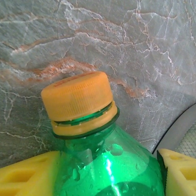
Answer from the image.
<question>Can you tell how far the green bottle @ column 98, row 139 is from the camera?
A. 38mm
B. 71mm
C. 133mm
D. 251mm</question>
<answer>B. 71mm</answer>
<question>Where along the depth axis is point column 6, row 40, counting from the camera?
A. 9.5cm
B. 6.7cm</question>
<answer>B. 6.7cm</answer>
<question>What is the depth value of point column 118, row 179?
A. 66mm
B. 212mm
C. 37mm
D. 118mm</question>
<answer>A. 66mm</answer>
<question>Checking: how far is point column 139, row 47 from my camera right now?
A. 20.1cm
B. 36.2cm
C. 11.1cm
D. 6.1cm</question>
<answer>C. 11.1cm</answer>
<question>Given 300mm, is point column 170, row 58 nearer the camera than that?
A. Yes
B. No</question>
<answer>A. Yes</answer>
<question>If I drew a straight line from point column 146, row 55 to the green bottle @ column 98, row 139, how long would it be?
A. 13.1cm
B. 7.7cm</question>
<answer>B. 7.7cm</answer>
